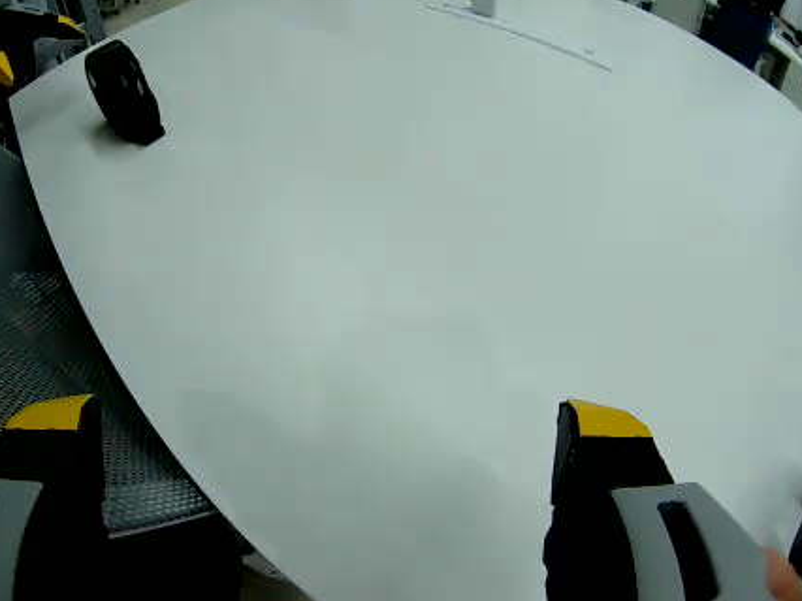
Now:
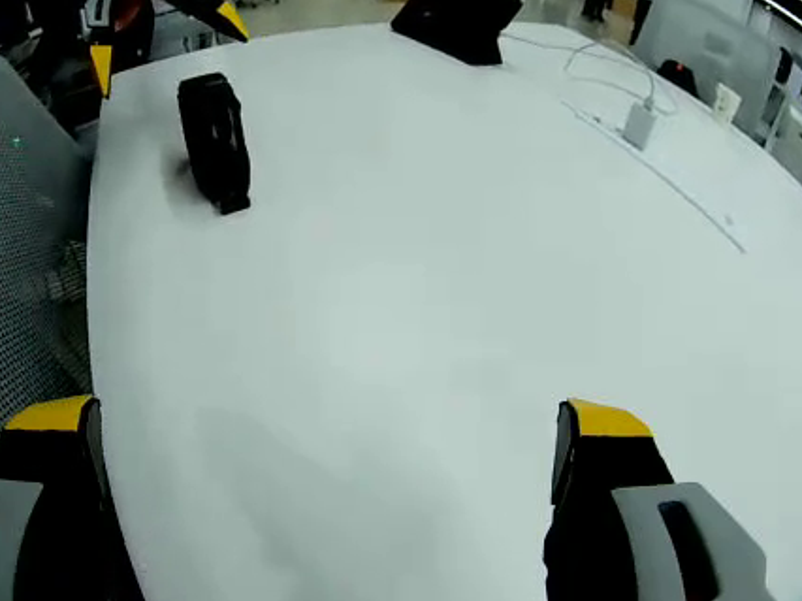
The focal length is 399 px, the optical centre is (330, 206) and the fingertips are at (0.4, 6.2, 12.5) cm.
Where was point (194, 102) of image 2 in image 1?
[101, 64]
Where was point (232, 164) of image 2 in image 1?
[143, 108]
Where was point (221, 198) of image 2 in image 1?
[139, 138]
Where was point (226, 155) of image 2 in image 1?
[136, 100]
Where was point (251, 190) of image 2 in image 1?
[163, 122]
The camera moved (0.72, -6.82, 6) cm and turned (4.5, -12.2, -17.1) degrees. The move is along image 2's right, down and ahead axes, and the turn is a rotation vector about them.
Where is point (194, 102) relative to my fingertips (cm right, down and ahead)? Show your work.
Match in image 1: (101, 64)
Lens distortion: too large to triangulate
Estimated depth ~ 29.0 cm
Right of the camera ~ -10.5 cm
Down from the camera ~ -8.0 cm
From the fingertips = (right, down, depth) - fingertips = (-10.5, -8.0, 29.0) - (0.4, 6.2, 12.5) = (-10.9, -14.2, 16.5) cm
Is that point where the fingertips would close? no
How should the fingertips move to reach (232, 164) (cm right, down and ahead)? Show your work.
Match in image 1: (143, 108)
Lens distortion: too large to triangulate
Estimated depth ~ 29.4 cm
Right of the camera ~ -7.4 cm
Down from the camera ~ -3.1 cm
From the fingertips = (right, down, depth) - fingertips = (-7.4, -3.1, 29.4) - (0.4, 6.2, 12.5) = (-7.8, -9.3, 16.9) cm
Is that point where the fingertips would close? no
